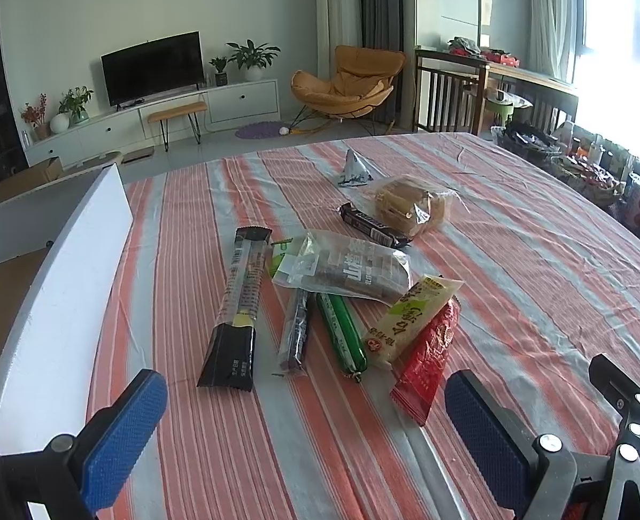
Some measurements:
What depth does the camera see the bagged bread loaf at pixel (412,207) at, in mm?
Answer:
Close to 382 millimeters.
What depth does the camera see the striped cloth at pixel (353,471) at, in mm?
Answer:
Close to 191 millimeters.
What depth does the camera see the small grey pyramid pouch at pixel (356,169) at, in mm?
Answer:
Close to 523 millimeters.
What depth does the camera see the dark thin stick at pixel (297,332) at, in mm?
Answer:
Close to 274 millimeters.
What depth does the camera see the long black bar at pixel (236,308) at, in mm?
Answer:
Close to 300 millimeters.
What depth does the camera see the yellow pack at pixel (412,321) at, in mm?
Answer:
Close to 258 millimeters.
